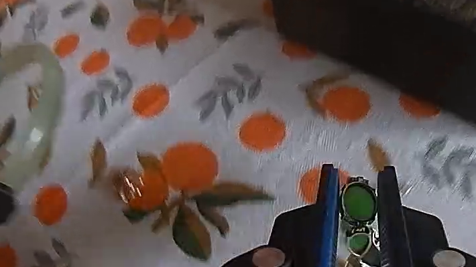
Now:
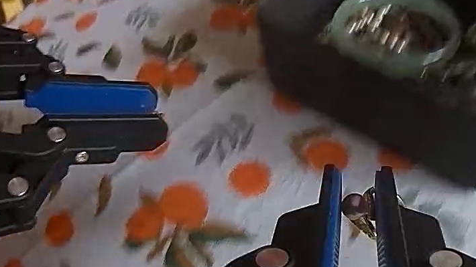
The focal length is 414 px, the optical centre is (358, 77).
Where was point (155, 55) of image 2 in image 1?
[147, 9]
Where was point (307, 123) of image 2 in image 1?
[321, 69]
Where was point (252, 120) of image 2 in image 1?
[259, 70]
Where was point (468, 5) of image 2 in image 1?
out of view
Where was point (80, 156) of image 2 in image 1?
moved
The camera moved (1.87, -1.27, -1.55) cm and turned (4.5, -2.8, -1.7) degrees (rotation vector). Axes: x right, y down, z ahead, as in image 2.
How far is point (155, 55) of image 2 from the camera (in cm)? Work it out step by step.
Same point in image 1: (147, 9)
Lens distortion: too large to triangulate
Depth ≈ 25.5 cm
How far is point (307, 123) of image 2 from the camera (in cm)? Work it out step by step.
Same point in image 1: (321, 69)
Lens distortion: small
Corrected for the turn = (321, 69) rotated by (-4.5, 2.8, 1.7) degrees = (341, 101)
Disparity in x = 341 - 307 = 34 px
Pixels from centre = 341 - 358 = -17 px
Depth = (focal length × move right - pixels from centre × move ahead) / disparity = (414 × 1.87 - (-17) × (-1.55)) / 34 = (774.18 - 26.35) / 34 = 747.83 / 34 = 22.0 cm
